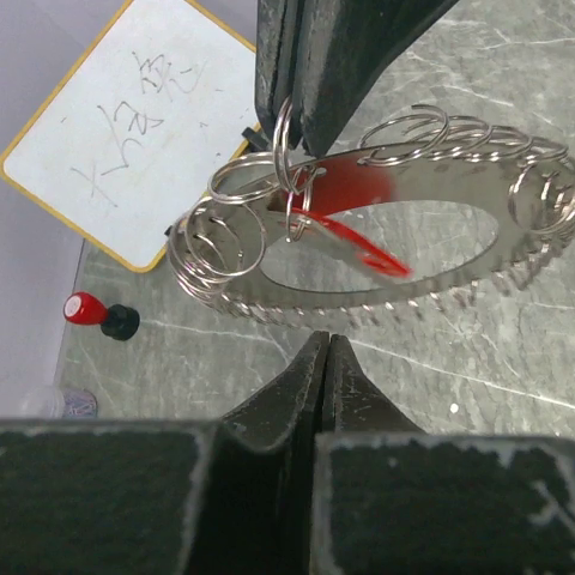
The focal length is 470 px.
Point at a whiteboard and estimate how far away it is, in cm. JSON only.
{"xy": [121, 149], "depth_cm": 54.1}
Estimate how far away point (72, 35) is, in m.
0.673
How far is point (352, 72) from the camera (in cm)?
9.2
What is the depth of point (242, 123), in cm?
55.4
